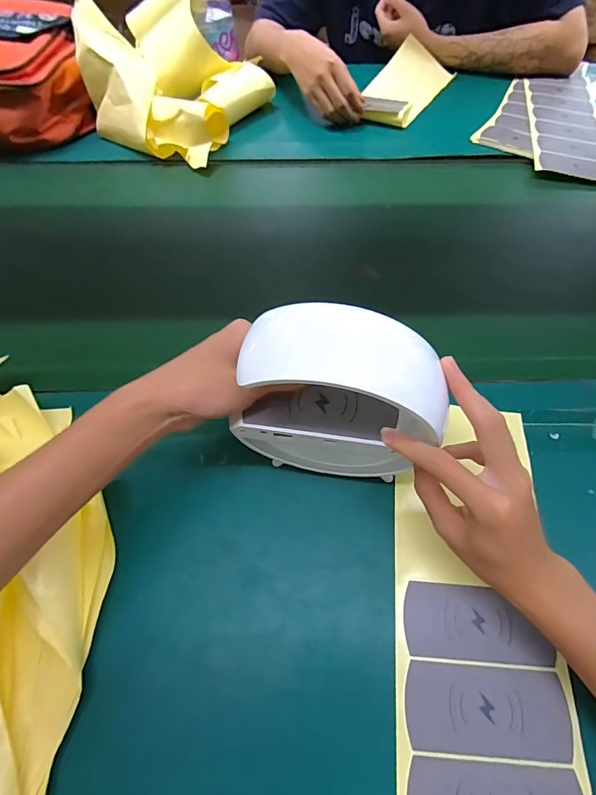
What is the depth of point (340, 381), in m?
0.247
